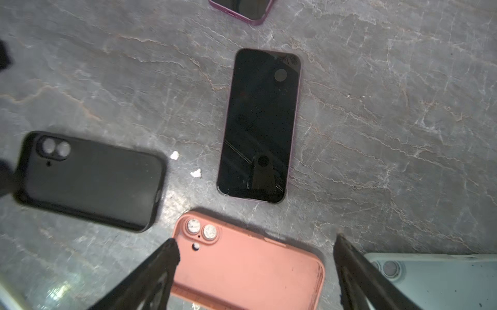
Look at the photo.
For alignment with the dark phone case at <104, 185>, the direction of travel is left.
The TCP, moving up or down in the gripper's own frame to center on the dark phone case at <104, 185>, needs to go 2.9 centimetres down.
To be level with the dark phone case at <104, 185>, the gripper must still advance 8.9 centimetres.
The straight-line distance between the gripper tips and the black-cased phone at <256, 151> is 9.8 centimetres.
